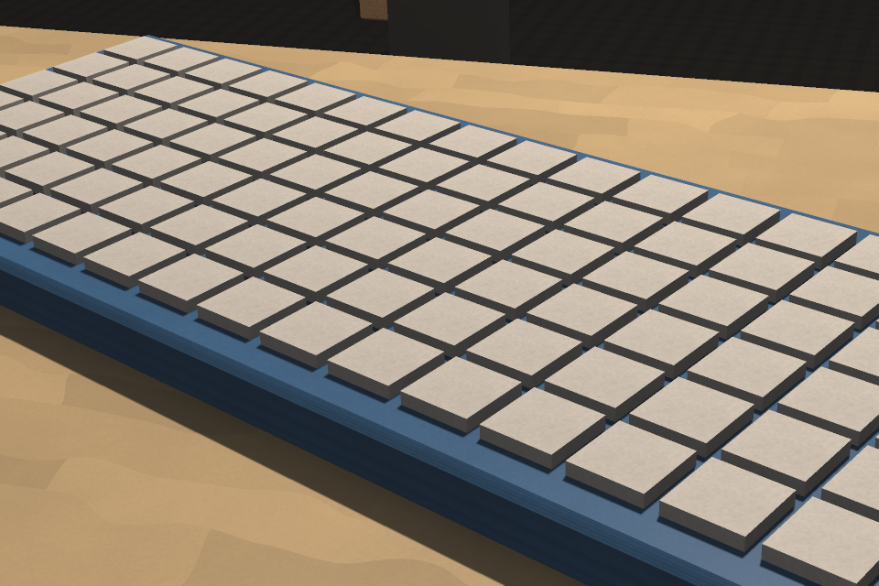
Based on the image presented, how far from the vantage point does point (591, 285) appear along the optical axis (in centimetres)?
32.0

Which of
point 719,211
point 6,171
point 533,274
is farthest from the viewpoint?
point 6,171

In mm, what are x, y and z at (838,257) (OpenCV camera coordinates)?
(86, -8, 331)

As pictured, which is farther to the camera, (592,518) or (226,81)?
(226,81)

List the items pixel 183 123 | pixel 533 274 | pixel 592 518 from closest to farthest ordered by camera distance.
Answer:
pixel 592 518 < pixel 533 274 < pixel 183 123

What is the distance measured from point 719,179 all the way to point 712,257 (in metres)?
0.082

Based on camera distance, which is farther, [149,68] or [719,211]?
[149,68]

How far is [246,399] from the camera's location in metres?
0.300

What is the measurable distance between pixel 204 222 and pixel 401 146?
0.061 m

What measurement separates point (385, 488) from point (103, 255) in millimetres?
98

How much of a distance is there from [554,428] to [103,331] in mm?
110

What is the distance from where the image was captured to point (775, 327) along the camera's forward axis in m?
0.298

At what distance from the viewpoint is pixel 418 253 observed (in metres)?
0.334

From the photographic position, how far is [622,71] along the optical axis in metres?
2.271

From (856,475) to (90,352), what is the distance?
16.8 cm

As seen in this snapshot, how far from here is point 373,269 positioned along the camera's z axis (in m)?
0.335

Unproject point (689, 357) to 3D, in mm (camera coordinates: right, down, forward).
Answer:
(48, 12, 291)

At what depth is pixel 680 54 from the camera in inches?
91.75

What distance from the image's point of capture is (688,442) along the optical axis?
266 millimetres

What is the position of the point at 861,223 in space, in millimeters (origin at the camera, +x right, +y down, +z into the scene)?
(104, -17, 378)

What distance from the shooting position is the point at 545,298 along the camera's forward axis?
317mm

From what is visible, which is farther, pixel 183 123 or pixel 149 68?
pixel 149 68

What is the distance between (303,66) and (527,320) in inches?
8.53
